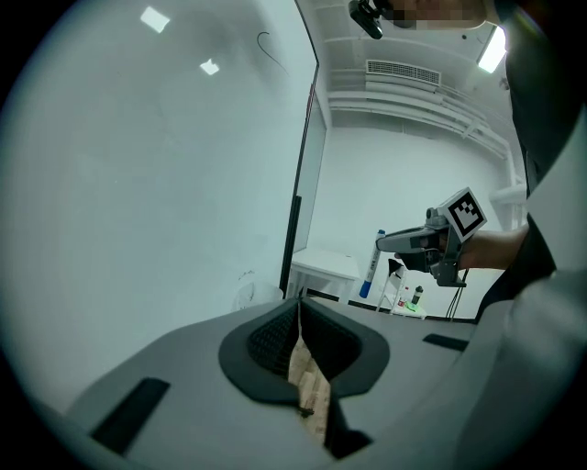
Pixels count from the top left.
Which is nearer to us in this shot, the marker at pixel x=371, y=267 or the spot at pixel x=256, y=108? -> The spot at pixel x=256, y=108.
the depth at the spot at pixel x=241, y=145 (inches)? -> 6.6 inches.
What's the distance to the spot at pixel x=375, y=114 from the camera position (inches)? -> 61.9 inches.
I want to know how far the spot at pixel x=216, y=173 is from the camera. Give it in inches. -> 5.6 inches.
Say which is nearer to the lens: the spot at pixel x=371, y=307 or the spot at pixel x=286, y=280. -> The spot at pixel x=286, y=280.
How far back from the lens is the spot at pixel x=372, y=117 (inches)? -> 62.5 inches.
